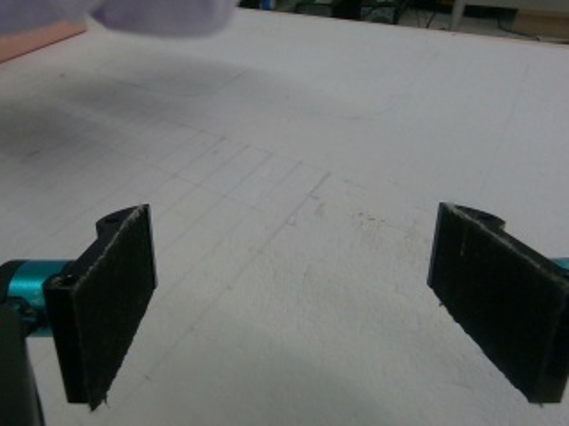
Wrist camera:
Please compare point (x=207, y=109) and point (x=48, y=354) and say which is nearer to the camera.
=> point (x=48, y=354)
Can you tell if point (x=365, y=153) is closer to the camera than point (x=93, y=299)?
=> no
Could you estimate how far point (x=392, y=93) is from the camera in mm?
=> 298 mm
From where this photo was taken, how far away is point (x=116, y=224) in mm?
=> 84 mm
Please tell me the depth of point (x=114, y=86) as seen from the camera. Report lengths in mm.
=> 328 mm
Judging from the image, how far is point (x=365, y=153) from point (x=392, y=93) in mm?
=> 87 mm
